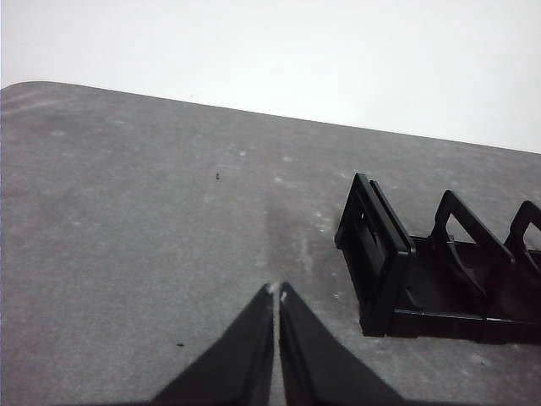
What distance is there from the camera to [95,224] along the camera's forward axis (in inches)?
13.75

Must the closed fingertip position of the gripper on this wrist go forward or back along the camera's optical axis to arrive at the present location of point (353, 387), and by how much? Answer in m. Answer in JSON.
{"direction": "back", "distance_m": 0.054}

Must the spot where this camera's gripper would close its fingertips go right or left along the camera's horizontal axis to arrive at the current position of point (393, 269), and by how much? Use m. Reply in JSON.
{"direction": "right", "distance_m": 0.077}

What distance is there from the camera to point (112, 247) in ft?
1.070

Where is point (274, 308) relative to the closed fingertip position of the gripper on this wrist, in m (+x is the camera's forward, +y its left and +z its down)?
(0.135, 0.003, 0.041)

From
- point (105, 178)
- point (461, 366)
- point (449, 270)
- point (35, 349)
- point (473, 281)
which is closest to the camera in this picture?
point (35, 349)

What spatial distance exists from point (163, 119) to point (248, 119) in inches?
5.77

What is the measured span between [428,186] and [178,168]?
0.347m

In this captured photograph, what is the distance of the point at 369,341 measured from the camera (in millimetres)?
284

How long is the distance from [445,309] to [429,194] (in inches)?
9.52

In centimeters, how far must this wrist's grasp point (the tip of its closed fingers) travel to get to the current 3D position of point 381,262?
17.3

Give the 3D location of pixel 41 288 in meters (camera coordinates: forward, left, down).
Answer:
(0.276, 0.168, 0.061)

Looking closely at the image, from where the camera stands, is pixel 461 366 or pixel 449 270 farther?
pixel 449 270

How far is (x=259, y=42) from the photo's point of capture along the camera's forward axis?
25.85 inches

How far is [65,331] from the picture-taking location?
249 mm

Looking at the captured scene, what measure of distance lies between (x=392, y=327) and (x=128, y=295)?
19.7 cm

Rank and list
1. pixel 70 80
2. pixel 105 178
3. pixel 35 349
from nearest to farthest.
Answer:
pixel 35 349, pixel 105 178, pixel 70 80

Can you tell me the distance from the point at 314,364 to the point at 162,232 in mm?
301

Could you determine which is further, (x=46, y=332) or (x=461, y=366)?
(x=461, y=366)

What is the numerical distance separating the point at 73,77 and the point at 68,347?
58.6 centimetres

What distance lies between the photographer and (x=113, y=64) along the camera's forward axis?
671mm

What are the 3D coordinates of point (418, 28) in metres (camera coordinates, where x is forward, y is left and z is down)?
(0.648, -0.237, -0.294)

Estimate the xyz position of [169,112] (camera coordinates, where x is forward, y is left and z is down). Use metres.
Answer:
(0.641, 0.179, -0.152)

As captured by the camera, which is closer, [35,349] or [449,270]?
[35,349]

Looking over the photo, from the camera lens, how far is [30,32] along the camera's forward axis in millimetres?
642

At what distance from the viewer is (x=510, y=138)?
2.466 ft

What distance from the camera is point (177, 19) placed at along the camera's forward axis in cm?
63.8
